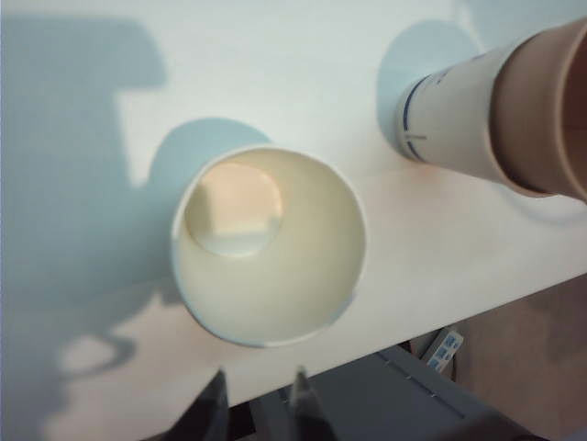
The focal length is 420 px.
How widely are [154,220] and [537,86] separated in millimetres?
178

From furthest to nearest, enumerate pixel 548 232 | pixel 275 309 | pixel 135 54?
pixel 548 232
pixel 135 54
pixel 275 309

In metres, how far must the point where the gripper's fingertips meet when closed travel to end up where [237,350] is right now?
0.153

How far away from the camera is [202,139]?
213mm

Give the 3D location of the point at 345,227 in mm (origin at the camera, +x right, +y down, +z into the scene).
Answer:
(18, 2, 166)

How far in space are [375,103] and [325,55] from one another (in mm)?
40

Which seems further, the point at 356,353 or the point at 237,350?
the point at 356,353

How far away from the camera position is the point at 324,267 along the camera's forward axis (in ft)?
0.586

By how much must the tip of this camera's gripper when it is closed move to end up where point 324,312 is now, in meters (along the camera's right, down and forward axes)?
(0.018, -0.003, 0.066)

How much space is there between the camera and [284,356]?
25.2 centimetres

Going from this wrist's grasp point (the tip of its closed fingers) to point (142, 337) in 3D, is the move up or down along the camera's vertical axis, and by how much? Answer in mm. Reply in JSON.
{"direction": "down", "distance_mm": 24}

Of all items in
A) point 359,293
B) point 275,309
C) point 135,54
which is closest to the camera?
point 275,309

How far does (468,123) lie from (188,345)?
0.182 metres

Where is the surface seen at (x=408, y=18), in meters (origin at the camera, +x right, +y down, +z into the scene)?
(0.061, -0.116, 0.239)

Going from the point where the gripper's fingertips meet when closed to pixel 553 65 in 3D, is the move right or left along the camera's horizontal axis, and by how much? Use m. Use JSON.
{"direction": "right", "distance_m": 0.096}

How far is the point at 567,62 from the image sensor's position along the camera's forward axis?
0.454 ft

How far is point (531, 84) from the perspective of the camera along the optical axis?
0.152m

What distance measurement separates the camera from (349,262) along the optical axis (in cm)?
16.4

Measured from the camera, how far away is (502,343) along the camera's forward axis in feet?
4.349

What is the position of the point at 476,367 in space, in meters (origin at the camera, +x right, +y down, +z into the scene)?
(0.548, 0.455, 1.312)

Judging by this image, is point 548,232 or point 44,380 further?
point 548,232

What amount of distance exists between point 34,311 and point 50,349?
21 millimetres

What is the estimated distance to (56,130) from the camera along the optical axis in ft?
0.630

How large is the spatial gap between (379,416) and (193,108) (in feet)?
1.864

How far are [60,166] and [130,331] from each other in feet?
0.293

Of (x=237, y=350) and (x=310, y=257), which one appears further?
(x=237, y=350)

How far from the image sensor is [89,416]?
22.0 centimetres
